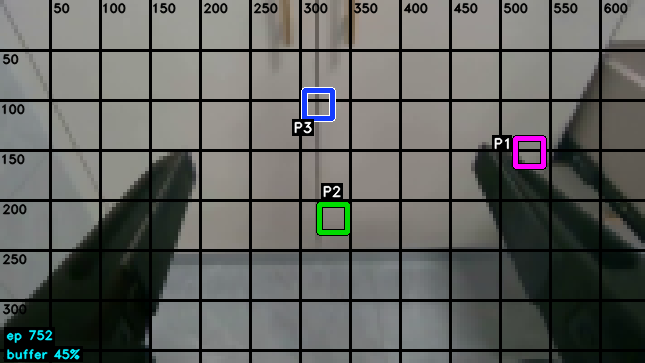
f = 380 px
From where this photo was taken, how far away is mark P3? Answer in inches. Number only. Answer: 21.3
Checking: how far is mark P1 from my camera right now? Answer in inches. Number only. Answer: 24.0
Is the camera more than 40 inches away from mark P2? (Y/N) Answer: N.
